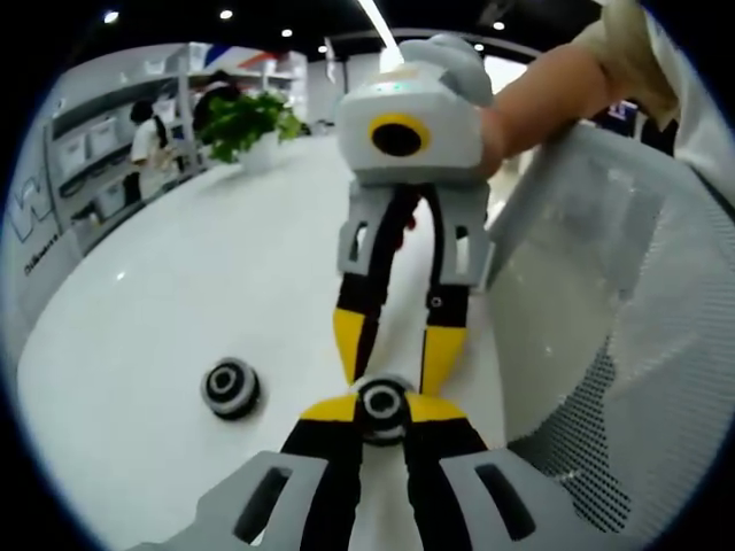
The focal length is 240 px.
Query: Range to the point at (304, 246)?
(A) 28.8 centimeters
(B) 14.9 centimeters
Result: A
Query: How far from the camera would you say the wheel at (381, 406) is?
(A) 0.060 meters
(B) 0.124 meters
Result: B
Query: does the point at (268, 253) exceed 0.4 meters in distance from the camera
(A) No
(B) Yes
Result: A
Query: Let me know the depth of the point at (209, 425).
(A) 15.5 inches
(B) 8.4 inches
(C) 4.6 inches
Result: C
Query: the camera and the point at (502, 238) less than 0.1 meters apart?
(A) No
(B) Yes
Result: A
